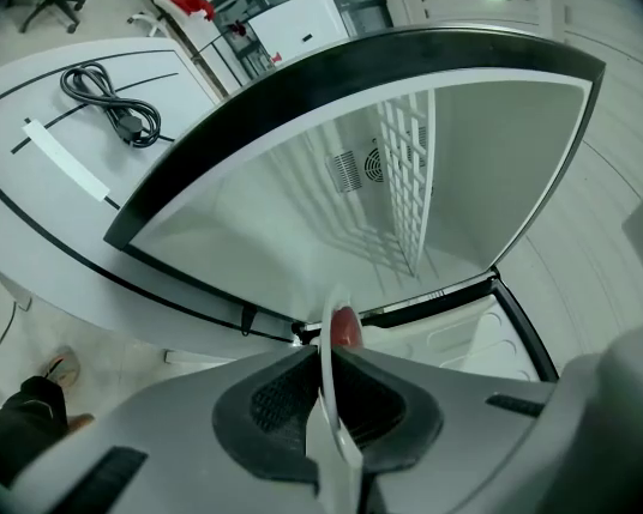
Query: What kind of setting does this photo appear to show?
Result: An indoor room with a pale floor, like a lab or workshop
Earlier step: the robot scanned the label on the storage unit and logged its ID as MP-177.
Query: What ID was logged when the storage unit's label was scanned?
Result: MP-177
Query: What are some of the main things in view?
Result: Gripper, open white compartment, coiled cable, white table, plate
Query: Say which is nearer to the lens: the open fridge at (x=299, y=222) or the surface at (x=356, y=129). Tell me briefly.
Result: The surface at (x=356, y=129), by the look of it.
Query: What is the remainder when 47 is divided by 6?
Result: 5
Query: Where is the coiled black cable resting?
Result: It is on the white tabletop with black lines.
